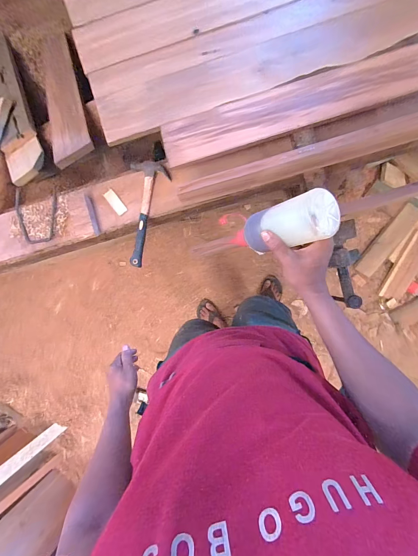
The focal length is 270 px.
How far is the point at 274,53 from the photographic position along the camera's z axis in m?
0.645

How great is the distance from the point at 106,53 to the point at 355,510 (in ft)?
3.106

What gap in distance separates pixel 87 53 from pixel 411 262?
1.631 m

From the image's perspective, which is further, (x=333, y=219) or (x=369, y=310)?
(x=369, y=310)

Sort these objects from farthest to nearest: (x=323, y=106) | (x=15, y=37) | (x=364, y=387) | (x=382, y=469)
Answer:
(x=15, y=37), (x=323, y=106), (x=364, y=387), (x=382, y=469)

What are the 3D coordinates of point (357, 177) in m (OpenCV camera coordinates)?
(0.689, -0.469, 1.272)

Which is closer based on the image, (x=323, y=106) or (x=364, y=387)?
(x=364, y=387)

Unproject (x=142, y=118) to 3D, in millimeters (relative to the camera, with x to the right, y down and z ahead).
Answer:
(-169, -407, 698)

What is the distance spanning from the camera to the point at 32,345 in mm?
1629

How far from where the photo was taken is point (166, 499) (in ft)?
0.636

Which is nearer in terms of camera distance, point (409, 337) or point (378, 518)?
point (378, 518)

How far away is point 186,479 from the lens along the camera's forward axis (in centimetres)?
20.6

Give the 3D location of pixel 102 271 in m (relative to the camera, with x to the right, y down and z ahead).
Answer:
(-0.607, -0.035, 1.555)

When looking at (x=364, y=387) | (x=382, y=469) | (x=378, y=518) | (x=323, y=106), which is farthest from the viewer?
(x=323, y=106)

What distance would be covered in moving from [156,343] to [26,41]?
1436mm

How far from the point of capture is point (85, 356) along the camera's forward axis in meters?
1.578

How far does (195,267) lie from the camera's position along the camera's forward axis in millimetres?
1527

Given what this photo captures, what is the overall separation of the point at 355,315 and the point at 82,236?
4.549 ft

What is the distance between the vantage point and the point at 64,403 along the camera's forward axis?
1595 millimetres

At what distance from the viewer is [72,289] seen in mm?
1587

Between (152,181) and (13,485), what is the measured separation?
1675mm

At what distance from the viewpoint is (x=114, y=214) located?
0.743 m

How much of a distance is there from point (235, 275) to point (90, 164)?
88.6 cm
